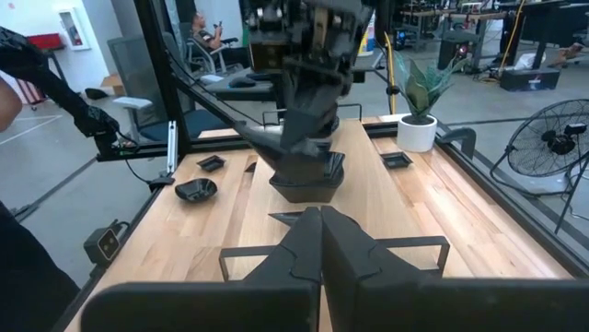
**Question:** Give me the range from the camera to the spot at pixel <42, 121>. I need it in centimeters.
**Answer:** 422.1

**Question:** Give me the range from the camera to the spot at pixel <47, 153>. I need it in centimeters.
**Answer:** 315.4

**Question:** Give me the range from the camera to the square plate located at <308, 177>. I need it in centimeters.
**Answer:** 30.4

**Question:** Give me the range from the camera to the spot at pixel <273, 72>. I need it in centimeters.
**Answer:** 33.0

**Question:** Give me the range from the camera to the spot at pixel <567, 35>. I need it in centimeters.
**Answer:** 354.0

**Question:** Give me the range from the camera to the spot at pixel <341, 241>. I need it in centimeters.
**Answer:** 7.9

